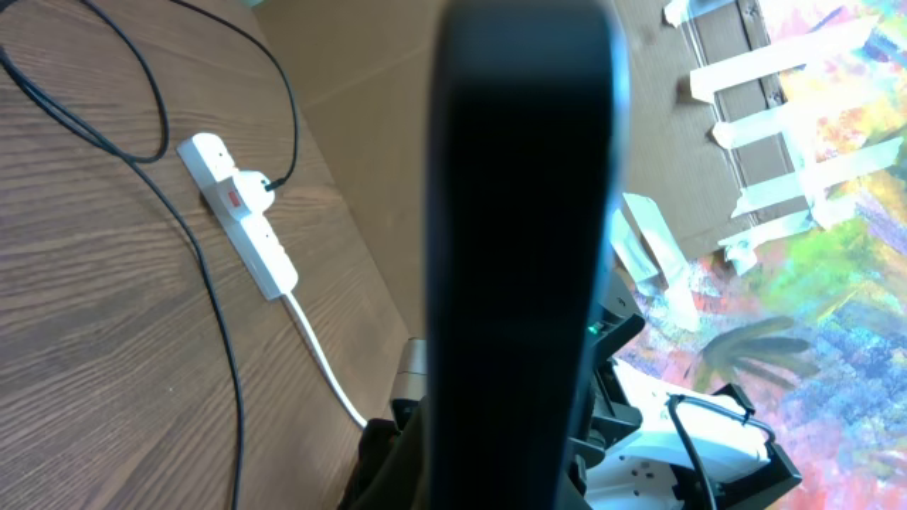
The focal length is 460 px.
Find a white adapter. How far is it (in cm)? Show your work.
Location: (234, 191)
Edges: (203, 133), (294, 285)
Span in pixels = sqrt((294 - 203)**2 + (285 - 133)**2) = 177 px
Real span ~ 20.3 cm
Depth = focal length * real span / span in pixels = 460 * 20.3 / 177 = 52.8 cm
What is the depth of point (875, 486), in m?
1.01
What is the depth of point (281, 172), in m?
0.73
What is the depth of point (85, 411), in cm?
30.6
